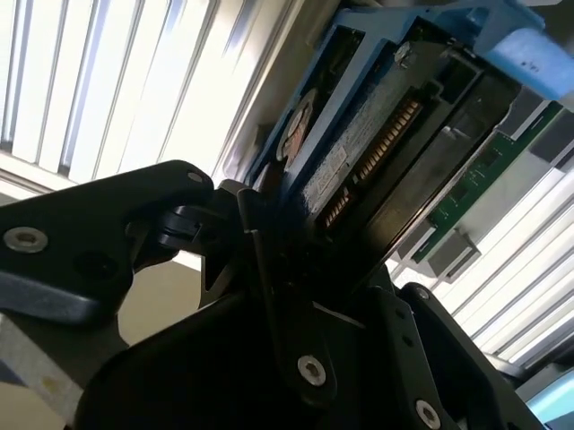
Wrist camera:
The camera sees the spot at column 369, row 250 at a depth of 9.5 cm.
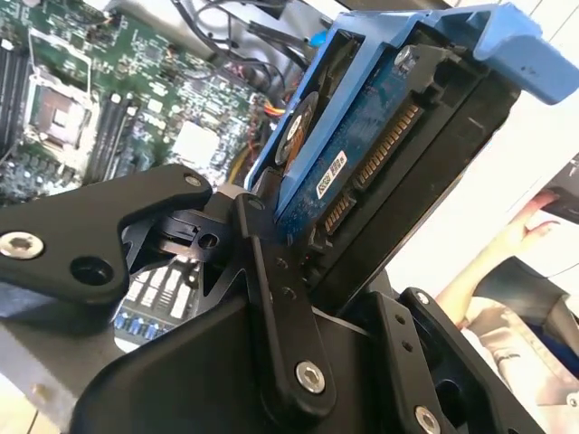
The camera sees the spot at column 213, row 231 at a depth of 10.2 cm.
